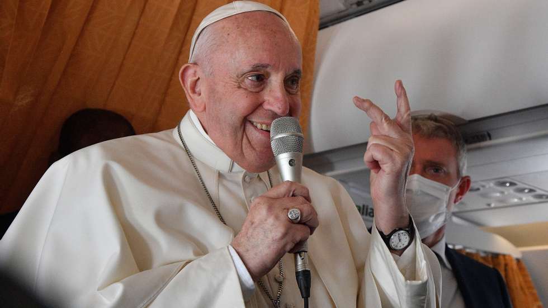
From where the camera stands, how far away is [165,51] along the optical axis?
3.55 meters

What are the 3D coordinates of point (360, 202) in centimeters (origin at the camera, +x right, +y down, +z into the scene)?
(82, 45, 567)

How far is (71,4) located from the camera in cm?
306

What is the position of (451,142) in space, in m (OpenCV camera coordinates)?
(1.10, -0.07, 3.73)

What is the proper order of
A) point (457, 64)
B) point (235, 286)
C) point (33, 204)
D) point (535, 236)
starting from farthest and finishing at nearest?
1. point (535, 236)
2. point (457, 64)
3. point (33, 204)
4. point (235, 286)

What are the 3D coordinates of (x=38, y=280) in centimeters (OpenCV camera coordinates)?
(-76, 41, 194)

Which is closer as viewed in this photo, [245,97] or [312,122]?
[245,97]

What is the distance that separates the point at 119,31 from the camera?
3320mm

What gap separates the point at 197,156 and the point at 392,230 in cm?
85

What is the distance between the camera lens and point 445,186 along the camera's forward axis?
360 cm

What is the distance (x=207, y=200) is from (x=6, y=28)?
51.0 inches

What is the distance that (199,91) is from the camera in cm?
251

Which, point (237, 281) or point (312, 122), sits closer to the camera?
point (237, 281)

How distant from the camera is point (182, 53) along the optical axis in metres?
3.62

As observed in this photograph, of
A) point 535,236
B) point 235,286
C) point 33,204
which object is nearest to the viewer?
point 235,286

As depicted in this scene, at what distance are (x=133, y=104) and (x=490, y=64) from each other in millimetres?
2171

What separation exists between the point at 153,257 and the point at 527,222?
17.9 feet

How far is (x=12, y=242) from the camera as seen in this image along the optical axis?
2041 mm

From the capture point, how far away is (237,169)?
96.9 inches

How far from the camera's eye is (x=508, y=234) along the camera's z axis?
712 centimetres

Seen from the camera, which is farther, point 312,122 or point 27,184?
point 312,122

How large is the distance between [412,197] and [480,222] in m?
3.65

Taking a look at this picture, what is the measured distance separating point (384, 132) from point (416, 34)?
2.21 meters
